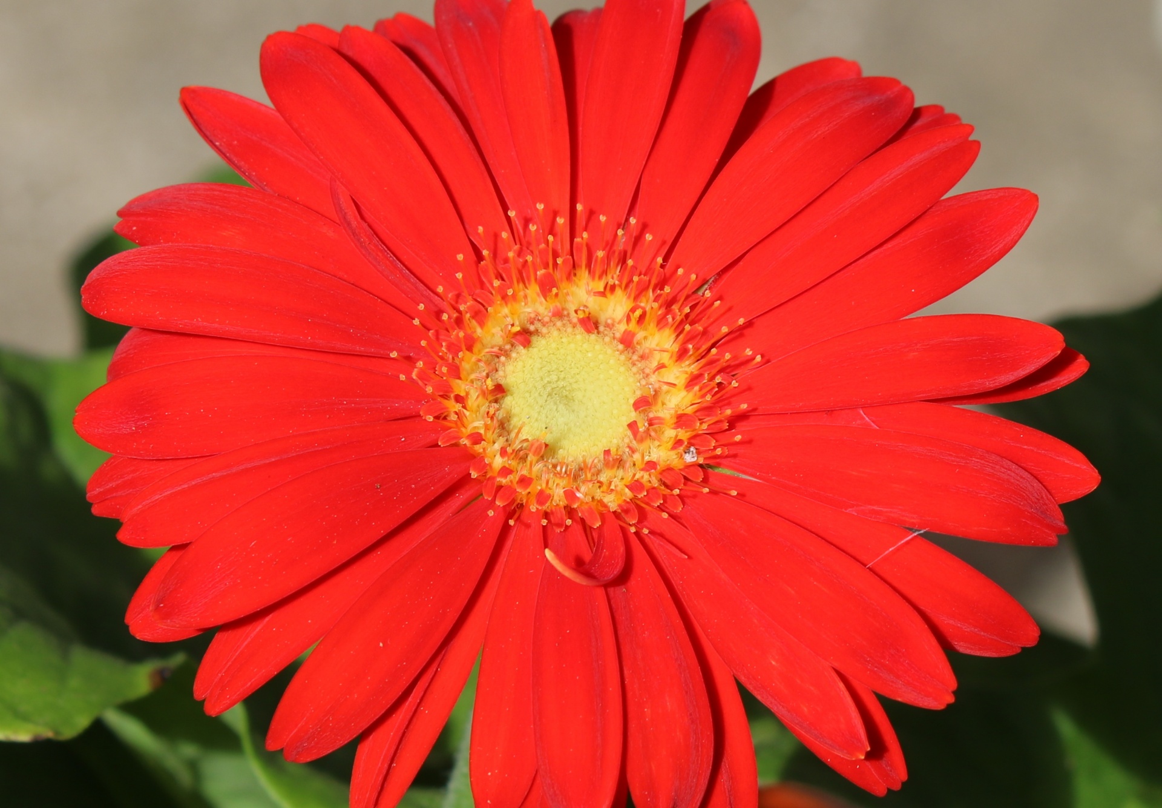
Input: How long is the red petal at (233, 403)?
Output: about 1.2 in
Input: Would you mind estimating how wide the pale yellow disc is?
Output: about 0.5 in
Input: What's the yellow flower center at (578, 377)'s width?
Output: about 1.2 in
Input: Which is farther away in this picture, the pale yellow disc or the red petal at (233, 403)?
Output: the pale yellow disc
